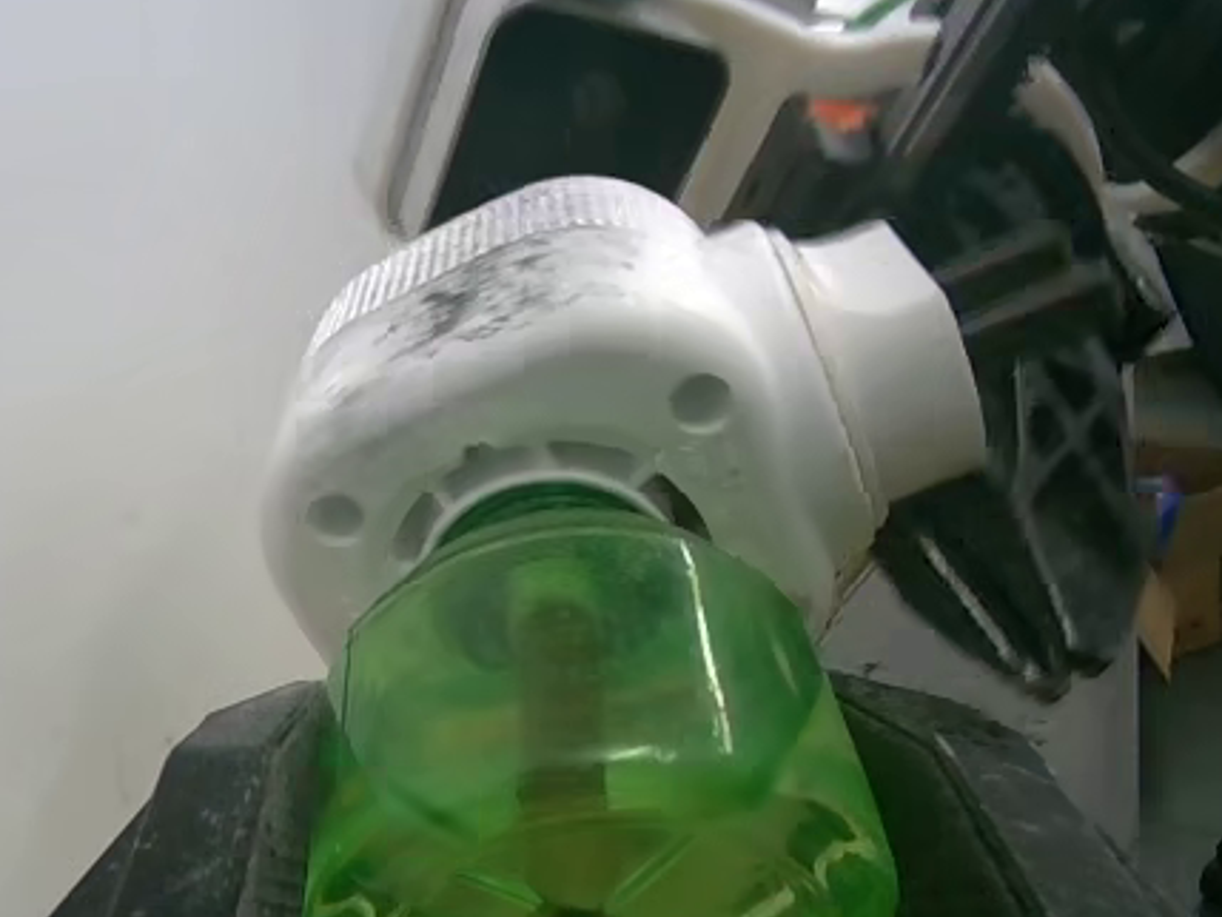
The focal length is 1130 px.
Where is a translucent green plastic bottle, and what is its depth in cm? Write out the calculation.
Pixel: (602, 858)
Edge pixels: (330, 760), (879, 827)
Span in pixels = √((879 − 330)² + (827 − 760)²) = 553 px
Actual span ≈ 3.8 cm
Depth = focal length × actual span ÷ span in pixels = 1130 × 3.8 ÷ 553 = 7.8 cm
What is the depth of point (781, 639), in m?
0.082
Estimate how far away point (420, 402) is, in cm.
9.7
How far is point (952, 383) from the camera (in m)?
0.102
